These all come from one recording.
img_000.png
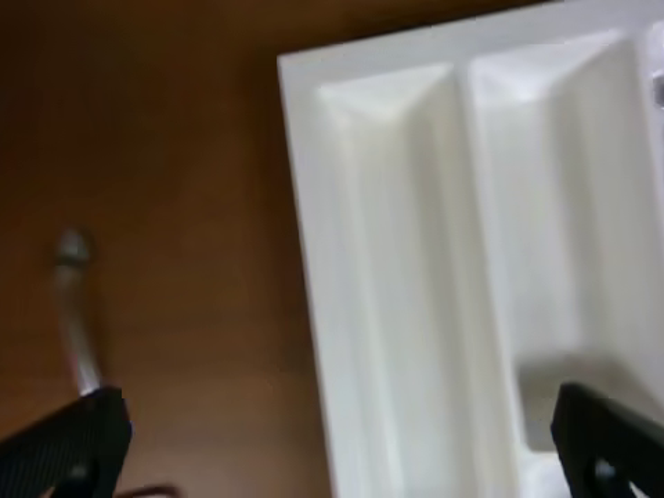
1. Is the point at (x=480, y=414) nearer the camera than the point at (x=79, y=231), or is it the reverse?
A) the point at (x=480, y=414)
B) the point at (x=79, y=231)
A)
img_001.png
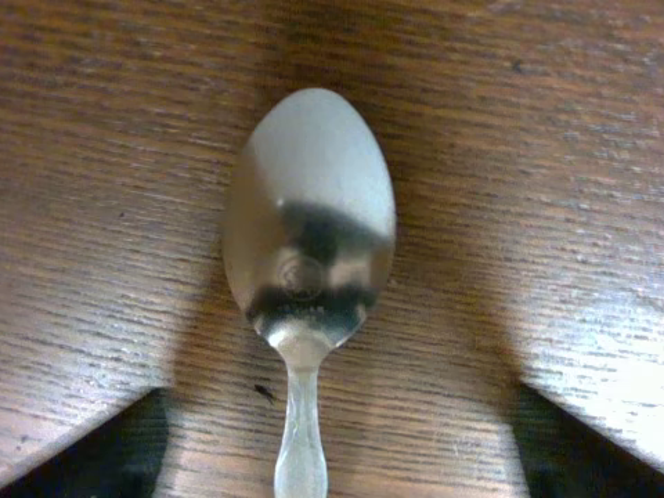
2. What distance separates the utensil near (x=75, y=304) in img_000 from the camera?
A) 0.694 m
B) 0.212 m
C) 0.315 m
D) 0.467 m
C)
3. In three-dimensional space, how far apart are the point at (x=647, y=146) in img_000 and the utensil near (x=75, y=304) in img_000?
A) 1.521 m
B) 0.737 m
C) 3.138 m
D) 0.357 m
D)
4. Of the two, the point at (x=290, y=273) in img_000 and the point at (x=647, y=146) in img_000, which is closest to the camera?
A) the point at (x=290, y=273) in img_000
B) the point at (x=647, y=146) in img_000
B)
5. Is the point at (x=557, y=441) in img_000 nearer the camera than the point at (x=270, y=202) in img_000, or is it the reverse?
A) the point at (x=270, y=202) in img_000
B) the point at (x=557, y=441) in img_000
B)
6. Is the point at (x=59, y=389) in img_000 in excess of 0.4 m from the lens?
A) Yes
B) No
B)
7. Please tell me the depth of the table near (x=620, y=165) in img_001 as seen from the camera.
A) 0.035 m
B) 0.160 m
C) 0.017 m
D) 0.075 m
D)
